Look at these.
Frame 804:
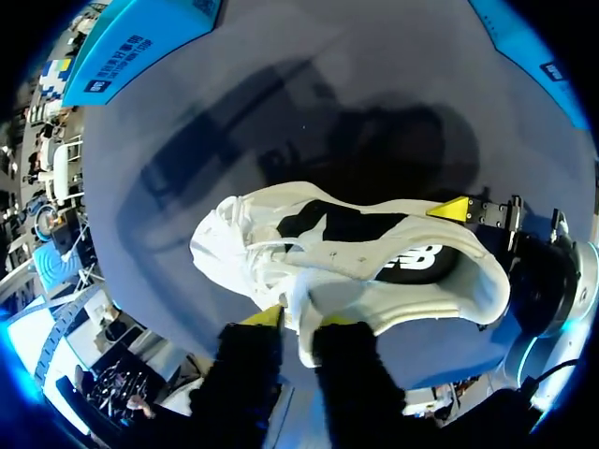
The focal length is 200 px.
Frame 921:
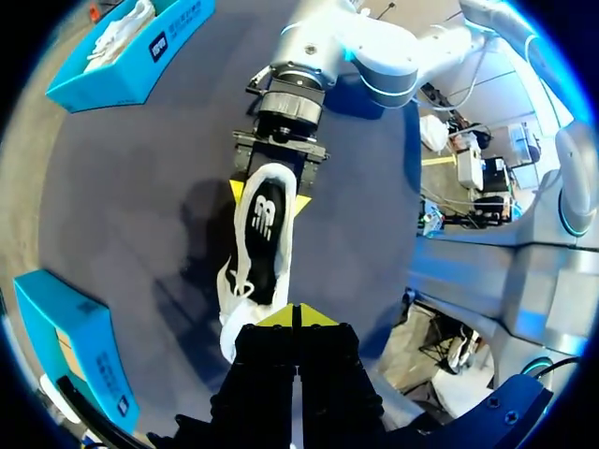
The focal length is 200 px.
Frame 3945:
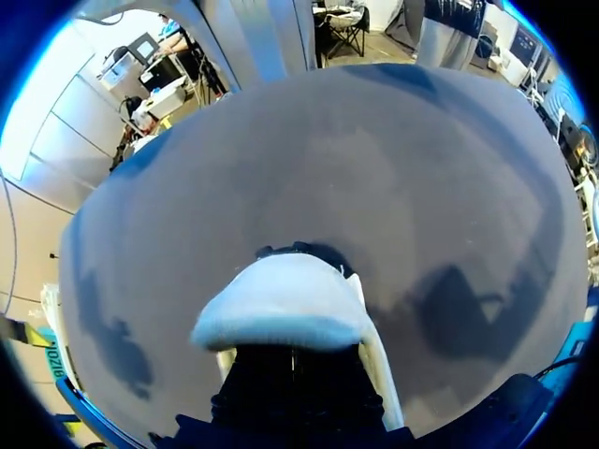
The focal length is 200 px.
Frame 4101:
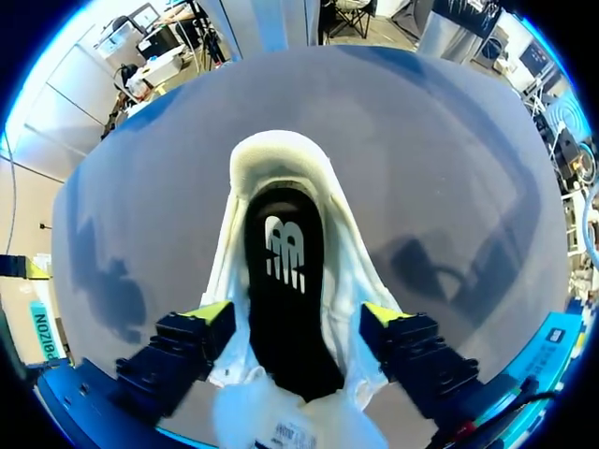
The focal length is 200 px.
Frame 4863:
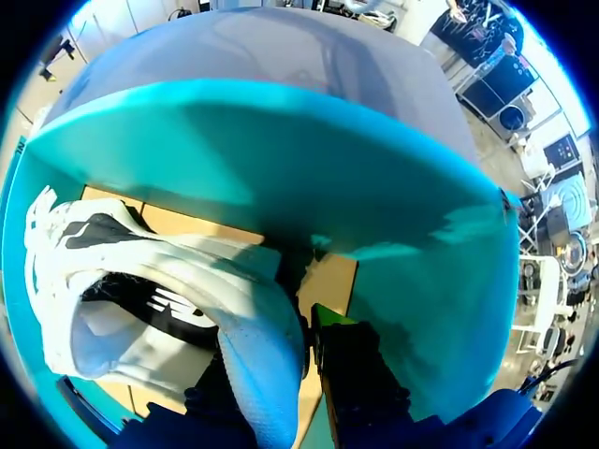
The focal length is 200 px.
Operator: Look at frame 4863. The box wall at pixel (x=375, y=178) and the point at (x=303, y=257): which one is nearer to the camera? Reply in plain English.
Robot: The nearer one is the box wall at pixel (x=375, y=178).
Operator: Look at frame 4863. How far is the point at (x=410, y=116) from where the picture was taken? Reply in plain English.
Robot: Approximately 8.7 inches.
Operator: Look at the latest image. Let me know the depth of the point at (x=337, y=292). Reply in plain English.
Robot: About 6.2 inches.
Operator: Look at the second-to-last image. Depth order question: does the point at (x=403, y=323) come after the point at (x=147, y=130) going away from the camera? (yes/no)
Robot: no
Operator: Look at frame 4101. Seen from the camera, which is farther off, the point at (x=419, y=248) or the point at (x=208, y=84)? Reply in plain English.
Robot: The point at (x=208, y=84) is further away.
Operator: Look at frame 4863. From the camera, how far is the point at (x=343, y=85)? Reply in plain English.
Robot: Looks like 8.5 inches.
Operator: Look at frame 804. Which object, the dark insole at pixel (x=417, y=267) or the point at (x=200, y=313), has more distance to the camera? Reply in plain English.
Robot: It would be the point at (x=200, y=313).
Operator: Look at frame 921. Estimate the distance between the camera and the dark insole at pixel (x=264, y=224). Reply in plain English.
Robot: Somewhere near 11.0 inches.
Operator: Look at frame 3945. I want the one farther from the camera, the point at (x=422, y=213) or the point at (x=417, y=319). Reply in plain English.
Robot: Looks like the point at (x=422, y=213).
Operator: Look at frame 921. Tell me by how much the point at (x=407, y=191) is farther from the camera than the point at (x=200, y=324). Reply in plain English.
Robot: My estimate is 4.4 inches.
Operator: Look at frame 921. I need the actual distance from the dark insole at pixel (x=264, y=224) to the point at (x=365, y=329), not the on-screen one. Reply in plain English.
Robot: Close to 12.7 inches.
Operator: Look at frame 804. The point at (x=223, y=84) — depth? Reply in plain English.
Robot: It's about 6.9 inches away.
